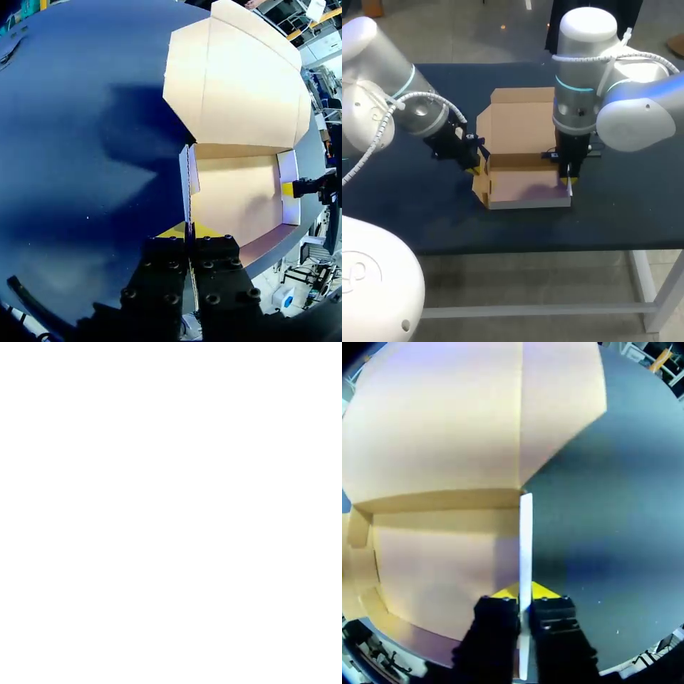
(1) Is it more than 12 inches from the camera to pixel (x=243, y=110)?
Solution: No.
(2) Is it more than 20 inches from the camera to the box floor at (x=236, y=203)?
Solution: No.
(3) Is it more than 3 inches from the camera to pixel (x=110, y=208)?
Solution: Yes.
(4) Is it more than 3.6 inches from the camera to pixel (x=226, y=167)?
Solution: Yes.
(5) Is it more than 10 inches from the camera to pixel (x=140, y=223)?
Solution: No.
